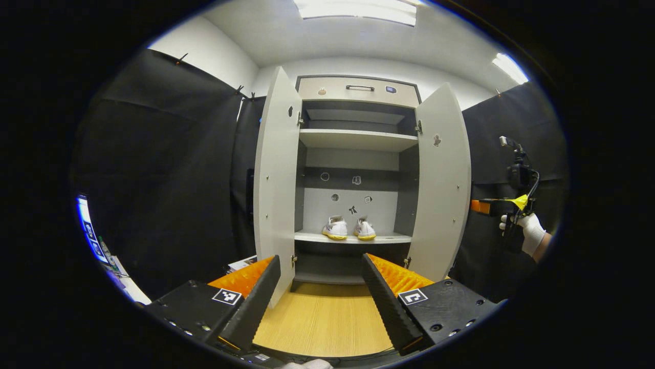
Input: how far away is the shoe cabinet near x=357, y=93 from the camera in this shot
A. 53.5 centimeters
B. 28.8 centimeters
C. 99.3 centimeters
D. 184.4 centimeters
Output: A
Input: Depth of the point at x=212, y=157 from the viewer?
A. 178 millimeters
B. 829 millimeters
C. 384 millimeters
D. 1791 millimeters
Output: B
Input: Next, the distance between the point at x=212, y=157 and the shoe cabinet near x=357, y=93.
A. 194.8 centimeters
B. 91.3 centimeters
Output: B
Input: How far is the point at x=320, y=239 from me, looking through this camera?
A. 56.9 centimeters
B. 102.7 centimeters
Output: A
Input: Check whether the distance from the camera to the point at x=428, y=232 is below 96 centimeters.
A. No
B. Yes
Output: B
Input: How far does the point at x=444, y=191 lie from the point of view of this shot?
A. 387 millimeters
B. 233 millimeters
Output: A
